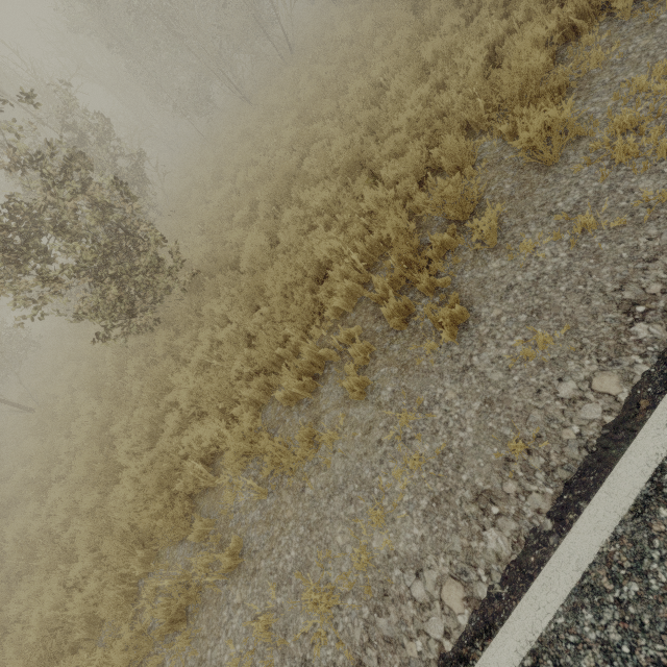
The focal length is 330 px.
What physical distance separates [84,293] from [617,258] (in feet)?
27.6

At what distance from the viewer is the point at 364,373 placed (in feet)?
13.5

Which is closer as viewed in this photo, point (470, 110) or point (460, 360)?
point (460, 360)

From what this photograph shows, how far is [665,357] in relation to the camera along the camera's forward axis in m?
2.41

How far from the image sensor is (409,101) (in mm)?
6383

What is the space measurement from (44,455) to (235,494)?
26.5 feet

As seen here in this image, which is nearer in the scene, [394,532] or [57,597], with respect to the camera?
[394,532]

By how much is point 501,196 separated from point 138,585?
724 cm

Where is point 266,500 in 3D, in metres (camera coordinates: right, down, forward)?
(-0.82, 2.03, 4.05)

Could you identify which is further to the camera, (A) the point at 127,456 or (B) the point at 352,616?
(A) the point at 127,456

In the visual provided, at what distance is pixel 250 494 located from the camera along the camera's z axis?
4.26 meters

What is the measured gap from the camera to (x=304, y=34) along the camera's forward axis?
55.2 ft

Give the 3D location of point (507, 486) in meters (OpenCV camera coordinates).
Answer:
(1.38, 1.21, 2.65)

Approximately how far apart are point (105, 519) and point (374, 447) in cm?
525

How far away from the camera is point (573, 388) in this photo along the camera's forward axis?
271 cm

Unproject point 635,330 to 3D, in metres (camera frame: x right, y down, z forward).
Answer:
(2.39, -0.02, 2.64)

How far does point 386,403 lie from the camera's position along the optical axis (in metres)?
3.72

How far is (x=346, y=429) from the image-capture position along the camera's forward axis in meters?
3.87

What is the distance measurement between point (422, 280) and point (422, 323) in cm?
50

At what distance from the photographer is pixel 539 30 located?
474cm

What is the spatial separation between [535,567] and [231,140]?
1853 cm

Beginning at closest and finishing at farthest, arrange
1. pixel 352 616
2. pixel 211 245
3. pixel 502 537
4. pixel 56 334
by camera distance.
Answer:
pixel 502 537 < pixel 352 616 < pixel 211 245 < pixel 56 334

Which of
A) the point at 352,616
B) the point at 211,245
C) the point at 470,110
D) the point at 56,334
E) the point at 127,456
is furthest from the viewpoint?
the point at 56,334
